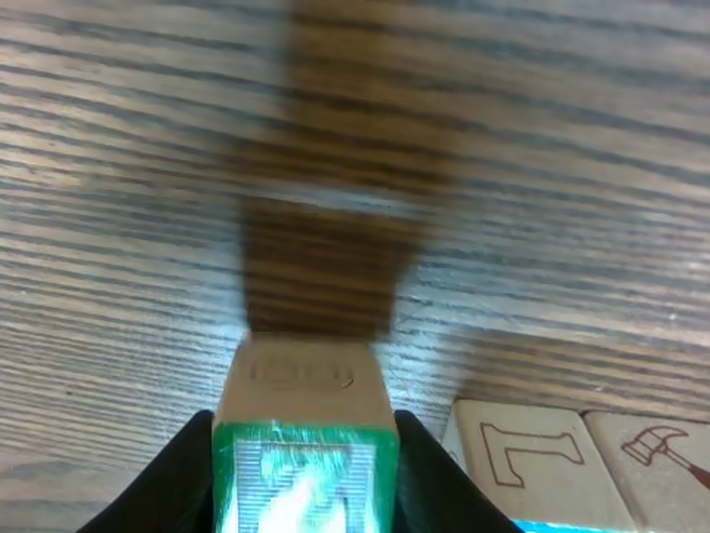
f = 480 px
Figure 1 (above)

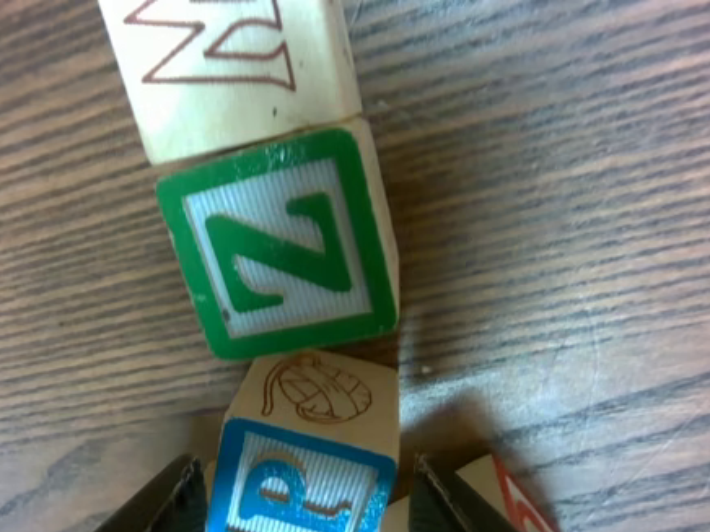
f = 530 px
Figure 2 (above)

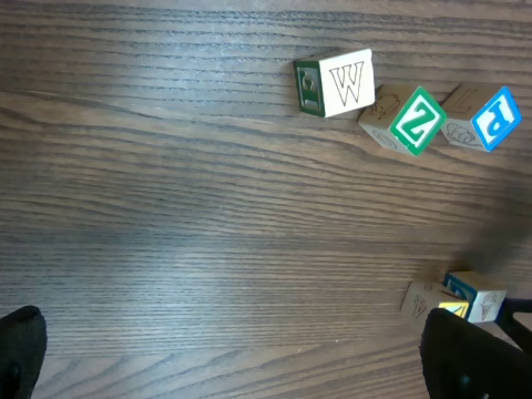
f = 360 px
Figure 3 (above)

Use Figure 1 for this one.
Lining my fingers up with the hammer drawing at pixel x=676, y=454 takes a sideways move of 8cm to the right.
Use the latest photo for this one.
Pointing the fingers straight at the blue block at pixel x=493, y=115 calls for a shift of 16cm to the right and 2cm up.
